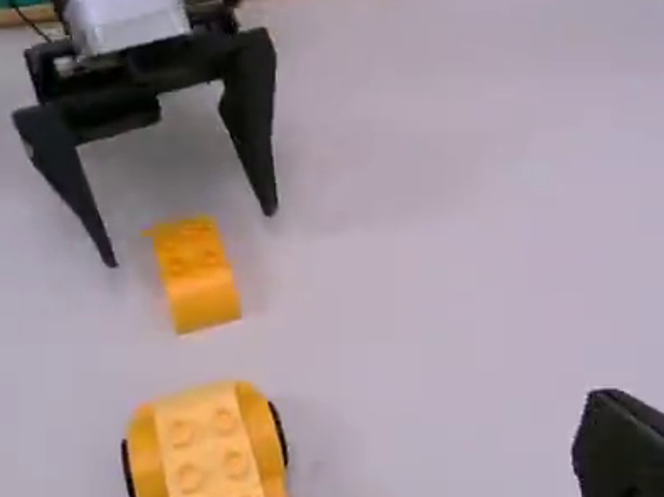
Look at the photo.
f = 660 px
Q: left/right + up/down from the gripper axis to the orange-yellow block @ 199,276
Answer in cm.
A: Left 3.1 cm / down 9.6 cm
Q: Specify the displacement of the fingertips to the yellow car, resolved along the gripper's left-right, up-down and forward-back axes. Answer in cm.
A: Left 2.1 cm / down 11.1 cm / forward 10.0 cm
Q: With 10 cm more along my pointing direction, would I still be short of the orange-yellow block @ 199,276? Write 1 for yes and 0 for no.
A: 1
